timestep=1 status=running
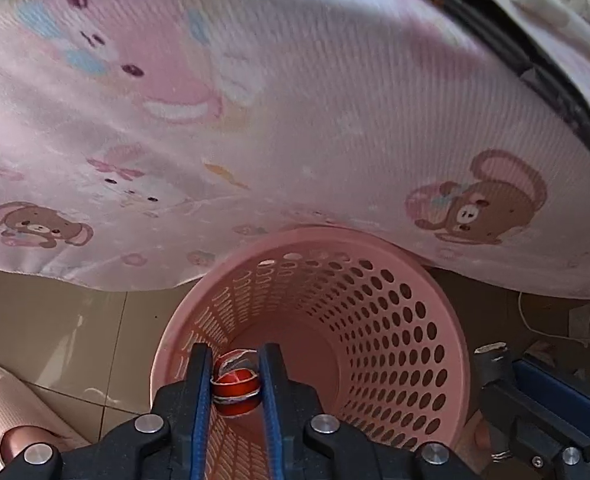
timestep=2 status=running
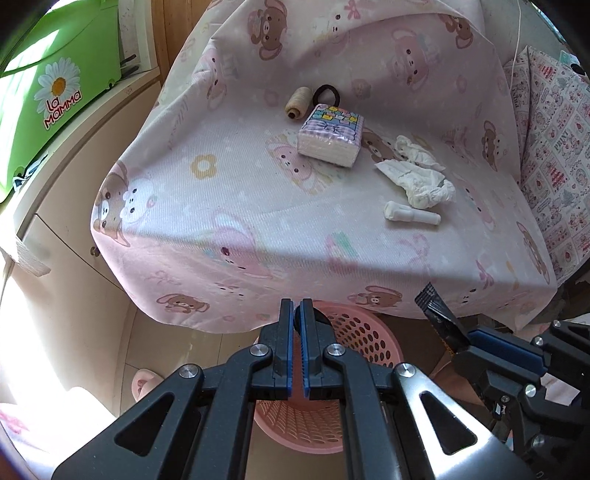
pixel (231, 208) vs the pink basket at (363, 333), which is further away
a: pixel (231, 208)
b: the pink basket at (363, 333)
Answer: b: the pink basket at (363, 333)
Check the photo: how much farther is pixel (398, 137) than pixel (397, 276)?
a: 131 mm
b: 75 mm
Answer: b: 75 mm
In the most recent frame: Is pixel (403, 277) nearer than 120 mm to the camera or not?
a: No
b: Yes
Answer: a: No
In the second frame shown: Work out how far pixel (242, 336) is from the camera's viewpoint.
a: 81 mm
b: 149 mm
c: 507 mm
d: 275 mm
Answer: c: 507 mm
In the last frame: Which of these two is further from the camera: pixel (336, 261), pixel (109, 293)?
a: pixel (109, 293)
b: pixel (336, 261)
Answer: a: pixel (109, 293)
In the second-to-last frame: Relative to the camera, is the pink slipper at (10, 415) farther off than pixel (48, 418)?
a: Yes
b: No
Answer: b: No
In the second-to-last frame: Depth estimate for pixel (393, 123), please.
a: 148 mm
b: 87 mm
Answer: b: 87 mm
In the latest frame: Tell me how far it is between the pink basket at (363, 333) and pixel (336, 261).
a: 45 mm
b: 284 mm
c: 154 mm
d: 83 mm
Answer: b: 284 mm
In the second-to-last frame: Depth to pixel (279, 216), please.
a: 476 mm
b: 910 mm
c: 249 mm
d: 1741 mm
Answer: c: 249 mm
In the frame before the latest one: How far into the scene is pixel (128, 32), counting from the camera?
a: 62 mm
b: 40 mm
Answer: a: 62 mm
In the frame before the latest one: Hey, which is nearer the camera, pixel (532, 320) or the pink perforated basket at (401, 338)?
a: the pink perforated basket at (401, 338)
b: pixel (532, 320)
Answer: a: the pink perforated basket at (401, 338)
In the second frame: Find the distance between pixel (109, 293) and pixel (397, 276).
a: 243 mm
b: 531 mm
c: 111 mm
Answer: b: 531 mm
